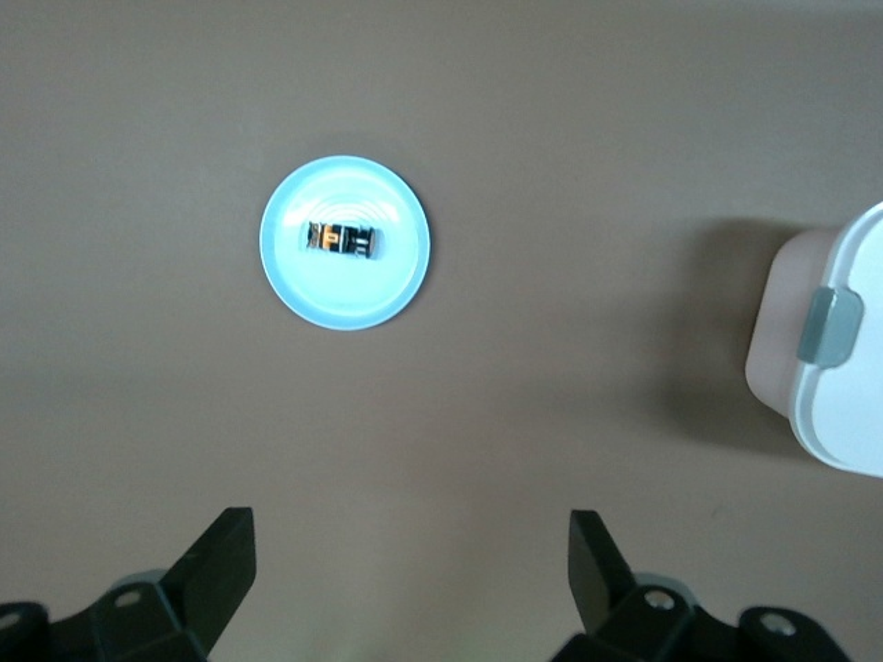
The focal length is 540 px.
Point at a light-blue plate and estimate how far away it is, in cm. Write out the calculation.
Position in the image: (345, 293)
Edge pixels: (344, 156), (344, 328)
Size in the image = 328 - 156 = 172 px
Actual size: about 18.4 cm
Depth = focal length * actual size / size in the image = 540 * 18.4 / 172 = 57.8 cm
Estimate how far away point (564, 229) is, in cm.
58.2
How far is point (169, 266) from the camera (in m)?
0.602
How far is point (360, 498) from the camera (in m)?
0.640
